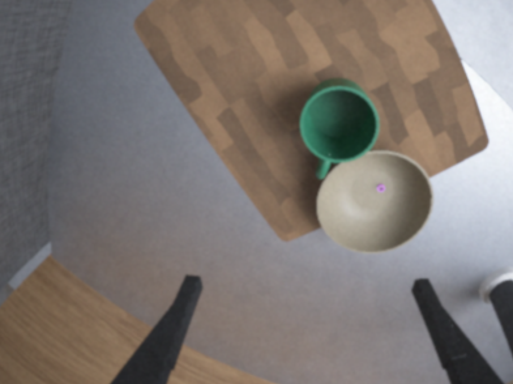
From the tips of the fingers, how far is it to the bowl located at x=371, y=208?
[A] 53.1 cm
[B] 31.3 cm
B
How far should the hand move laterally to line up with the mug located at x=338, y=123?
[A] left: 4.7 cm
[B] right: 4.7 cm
B
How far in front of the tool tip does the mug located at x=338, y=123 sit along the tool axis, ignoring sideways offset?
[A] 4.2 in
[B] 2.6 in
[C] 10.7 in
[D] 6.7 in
C
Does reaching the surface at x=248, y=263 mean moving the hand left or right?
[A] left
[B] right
A
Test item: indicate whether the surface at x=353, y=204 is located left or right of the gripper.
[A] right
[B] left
A
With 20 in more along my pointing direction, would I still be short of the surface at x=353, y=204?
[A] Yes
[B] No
B
